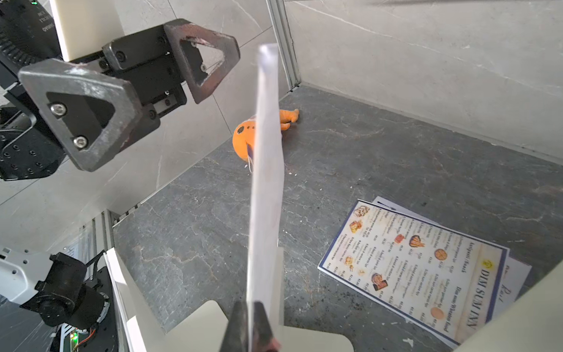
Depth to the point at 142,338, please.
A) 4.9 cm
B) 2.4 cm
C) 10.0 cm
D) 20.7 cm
D)

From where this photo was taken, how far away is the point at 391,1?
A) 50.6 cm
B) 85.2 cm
A)

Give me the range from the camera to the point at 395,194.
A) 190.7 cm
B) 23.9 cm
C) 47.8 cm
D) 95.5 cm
C)

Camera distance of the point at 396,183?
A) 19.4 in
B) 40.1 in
A)

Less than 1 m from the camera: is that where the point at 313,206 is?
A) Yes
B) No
A)

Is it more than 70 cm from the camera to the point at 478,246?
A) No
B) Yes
A)

